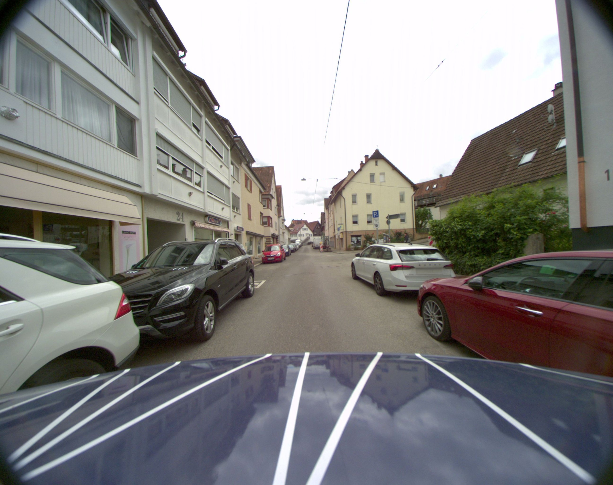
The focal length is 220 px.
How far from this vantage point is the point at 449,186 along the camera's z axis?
20.7 metres

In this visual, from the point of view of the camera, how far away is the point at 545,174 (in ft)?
40.6

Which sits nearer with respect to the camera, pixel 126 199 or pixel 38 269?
pixel 38 269

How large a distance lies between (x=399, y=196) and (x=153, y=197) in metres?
30.7

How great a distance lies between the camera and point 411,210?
3113 centimetres

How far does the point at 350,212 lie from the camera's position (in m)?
31.1

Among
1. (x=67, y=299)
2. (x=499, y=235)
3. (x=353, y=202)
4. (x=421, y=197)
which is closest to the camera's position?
(x=67, y=299)

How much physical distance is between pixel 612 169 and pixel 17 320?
7924 millimetres

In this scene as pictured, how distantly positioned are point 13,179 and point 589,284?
7834 millimetres

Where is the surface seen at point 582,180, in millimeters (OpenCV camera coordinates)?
(5236, -1235, 4105)

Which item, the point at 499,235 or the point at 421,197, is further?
the point at 421,197

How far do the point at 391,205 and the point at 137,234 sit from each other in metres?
30.3

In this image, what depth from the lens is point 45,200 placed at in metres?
4.11

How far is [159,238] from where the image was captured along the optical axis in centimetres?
1016

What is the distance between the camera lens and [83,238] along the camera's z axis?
703cm

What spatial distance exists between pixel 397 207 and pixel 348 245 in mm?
9019

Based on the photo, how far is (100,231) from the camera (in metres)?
6.13

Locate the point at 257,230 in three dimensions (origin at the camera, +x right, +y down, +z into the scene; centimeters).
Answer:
(-586, -173, 2521)

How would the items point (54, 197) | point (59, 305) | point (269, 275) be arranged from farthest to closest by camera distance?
point (269, 275) → point (54, 197) → point (59, 305)

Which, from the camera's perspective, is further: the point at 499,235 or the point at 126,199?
the point at 126,199

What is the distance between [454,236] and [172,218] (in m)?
11.3

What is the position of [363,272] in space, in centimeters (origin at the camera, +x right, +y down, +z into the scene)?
(186, 93, 718)

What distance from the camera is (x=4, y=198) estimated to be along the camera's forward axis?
3525 millimetres
